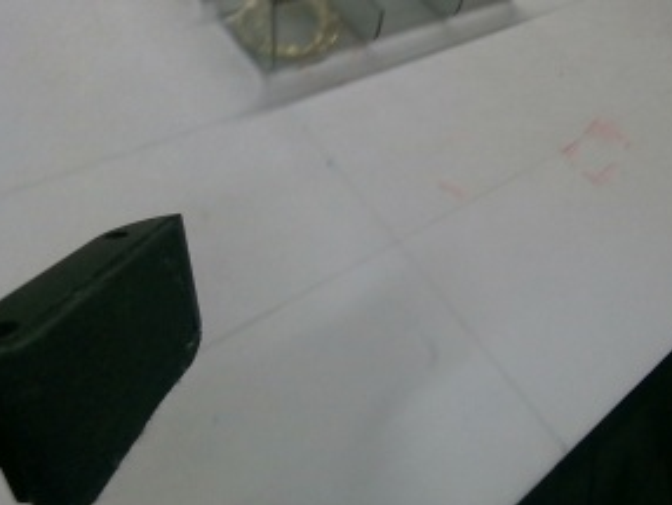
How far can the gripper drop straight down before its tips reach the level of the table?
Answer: ~91 millimeters
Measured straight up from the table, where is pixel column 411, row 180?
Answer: ~0 millimeters
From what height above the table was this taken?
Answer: ~178 millimeters
